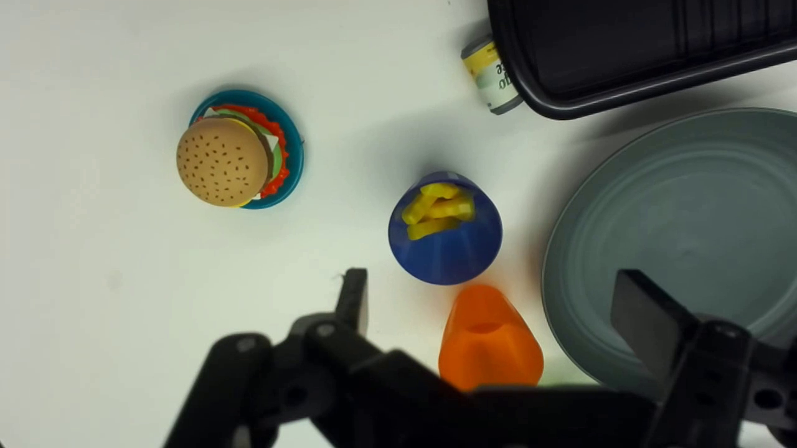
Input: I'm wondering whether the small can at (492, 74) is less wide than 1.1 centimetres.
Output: no
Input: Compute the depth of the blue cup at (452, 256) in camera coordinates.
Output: approx. 356 millimetres
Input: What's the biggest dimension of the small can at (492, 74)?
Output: approx. 54 millimetres
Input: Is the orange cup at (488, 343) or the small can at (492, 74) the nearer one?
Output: the small can
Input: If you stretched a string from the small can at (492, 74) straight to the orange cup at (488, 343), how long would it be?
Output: approx. 235 millimetres
